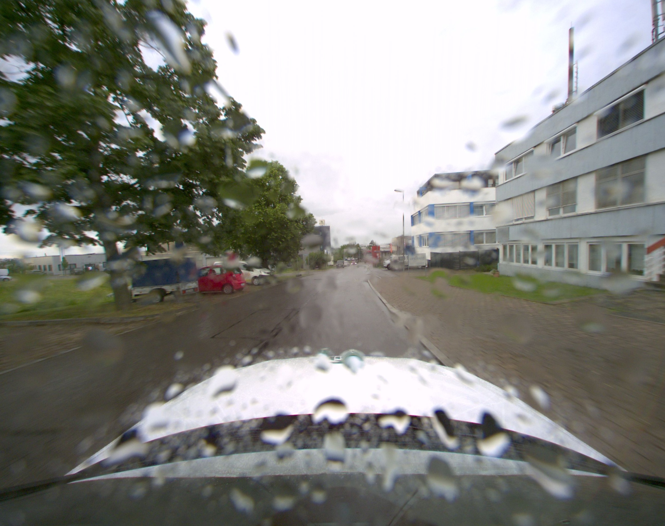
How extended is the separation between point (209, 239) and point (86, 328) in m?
5.64

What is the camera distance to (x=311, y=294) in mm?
11678

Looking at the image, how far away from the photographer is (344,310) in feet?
25.8

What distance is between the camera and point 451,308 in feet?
23.9

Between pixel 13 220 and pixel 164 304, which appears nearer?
pixel 13 220

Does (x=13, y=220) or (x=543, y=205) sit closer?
(x=13, y=220)

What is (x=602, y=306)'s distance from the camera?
5.88 m

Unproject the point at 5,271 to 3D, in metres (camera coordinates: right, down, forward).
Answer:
(-90.35, 2.66, 67.80)

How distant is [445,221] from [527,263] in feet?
39.8

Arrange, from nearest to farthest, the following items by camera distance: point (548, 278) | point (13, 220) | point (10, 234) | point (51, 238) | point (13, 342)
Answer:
point (13, 342), point (13, 220), point (51, 238), point (10, 234), point (548, 278)

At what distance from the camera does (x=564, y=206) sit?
1575cm

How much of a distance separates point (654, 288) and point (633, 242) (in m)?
6.50

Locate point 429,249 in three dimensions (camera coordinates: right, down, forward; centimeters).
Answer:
(1097, -143, 2948)

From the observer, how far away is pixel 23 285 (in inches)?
1570

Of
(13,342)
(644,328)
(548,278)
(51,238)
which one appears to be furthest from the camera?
(548,278)

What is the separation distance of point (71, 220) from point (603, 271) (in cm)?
2209

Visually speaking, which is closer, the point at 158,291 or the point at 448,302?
the point at 448,302

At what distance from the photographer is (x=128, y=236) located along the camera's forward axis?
8.09m

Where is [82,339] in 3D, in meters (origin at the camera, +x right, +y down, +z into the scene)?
(-5.42, 1.63, 5.29)

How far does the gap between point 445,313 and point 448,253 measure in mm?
20691

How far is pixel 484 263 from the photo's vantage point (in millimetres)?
25061

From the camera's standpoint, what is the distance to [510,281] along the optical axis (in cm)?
1462

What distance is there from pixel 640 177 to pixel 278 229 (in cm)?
1810
